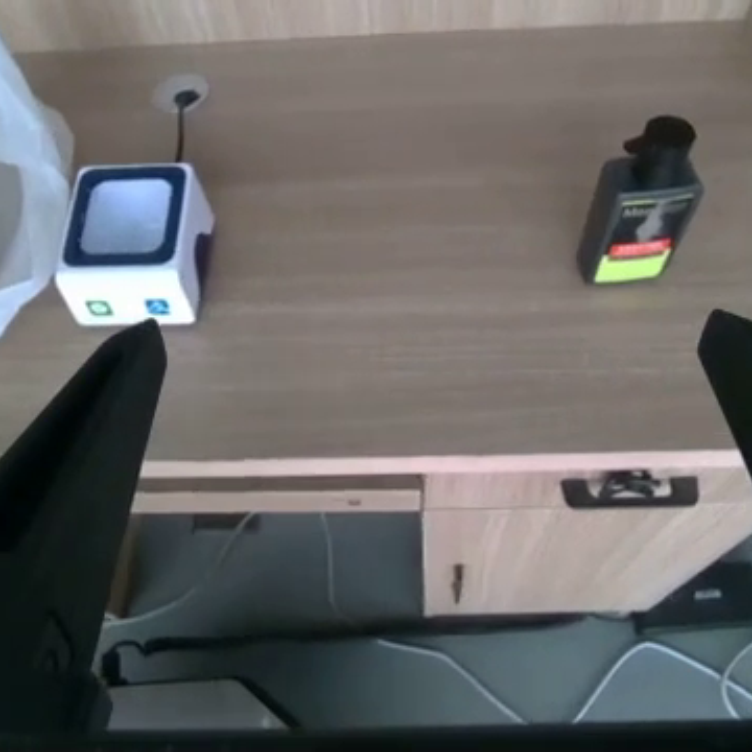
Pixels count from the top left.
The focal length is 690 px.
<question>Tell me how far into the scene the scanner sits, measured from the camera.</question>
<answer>19.5 inches</answer>
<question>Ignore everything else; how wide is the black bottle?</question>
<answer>2.7 inches</answer>
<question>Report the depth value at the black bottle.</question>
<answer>17.7 inches</answer>
